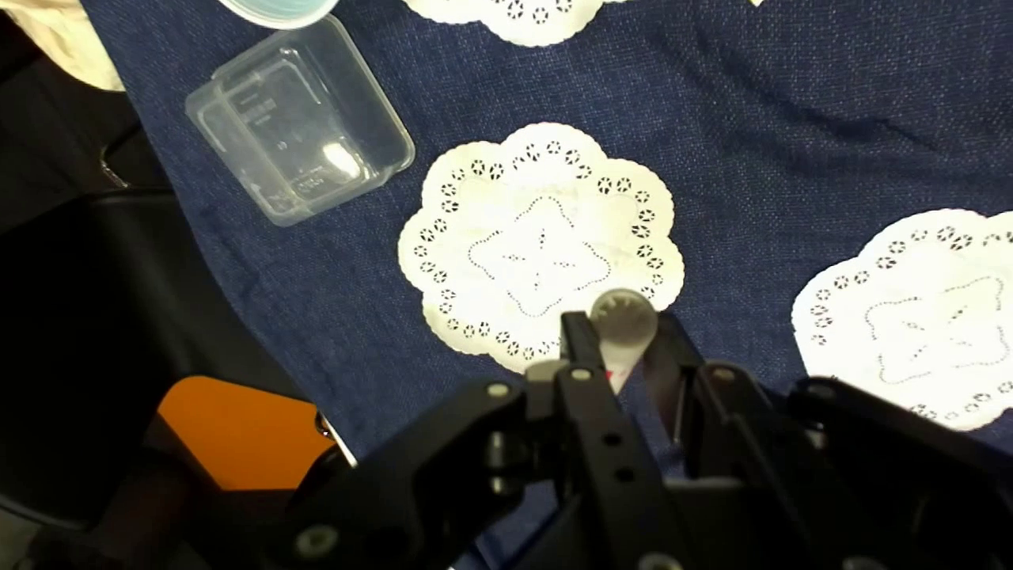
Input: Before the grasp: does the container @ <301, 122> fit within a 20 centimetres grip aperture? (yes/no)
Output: Yes.
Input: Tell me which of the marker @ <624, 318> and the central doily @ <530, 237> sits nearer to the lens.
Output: marker
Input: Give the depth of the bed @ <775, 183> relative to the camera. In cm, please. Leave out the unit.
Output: 43.7
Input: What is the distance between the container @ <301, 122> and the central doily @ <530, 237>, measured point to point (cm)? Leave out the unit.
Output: 20.1
